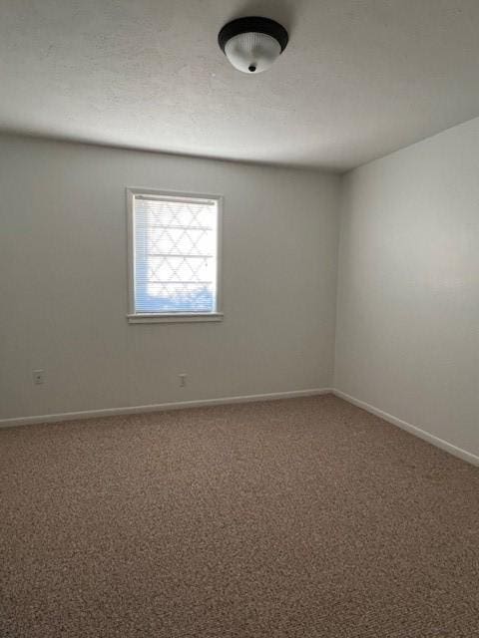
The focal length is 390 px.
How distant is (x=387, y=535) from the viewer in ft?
6.67

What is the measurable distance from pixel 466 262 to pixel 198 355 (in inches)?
99.9

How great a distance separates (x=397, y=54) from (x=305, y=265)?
2.46 meters

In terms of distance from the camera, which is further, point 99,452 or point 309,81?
point 99,452

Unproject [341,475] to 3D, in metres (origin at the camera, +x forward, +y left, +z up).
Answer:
(2.66, -0.71, -1.08)

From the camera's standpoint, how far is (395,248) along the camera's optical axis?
3.61 m

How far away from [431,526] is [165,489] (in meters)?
1.57

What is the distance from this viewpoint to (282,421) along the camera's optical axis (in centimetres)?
367

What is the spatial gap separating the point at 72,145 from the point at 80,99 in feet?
3.20

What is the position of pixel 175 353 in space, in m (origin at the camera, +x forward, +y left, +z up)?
(3.91, 0.65, -0.35)

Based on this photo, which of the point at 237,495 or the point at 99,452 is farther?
the point at 99,452

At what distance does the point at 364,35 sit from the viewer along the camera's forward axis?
6.01ft

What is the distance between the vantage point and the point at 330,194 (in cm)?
435

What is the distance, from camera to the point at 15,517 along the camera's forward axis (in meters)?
2.13

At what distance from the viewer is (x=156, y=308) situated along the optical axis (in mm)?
3840

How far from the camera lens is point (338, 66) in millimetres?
2104

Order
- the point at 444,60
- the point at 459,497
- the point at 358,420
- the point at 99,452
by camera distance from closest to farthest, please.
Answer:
1. the point at 444,60
2. the point at 459,497
3. the point at 99,452
4. the point at 358,420

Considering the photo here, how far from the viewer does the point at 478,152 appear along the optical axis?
9.12 feet

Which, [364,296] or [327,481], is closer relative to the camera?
[327,481]

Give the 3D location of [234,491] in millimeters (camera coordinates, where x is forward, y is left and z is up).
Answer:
(2436, 35, -1095)

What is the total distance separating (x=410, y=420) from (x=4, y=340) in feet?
12.0

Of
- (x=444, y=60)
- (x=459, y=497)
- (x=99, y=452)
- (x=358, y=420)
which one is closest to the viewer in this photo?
(x=444, y=60)

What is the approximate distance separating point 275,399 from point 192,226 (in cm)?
208
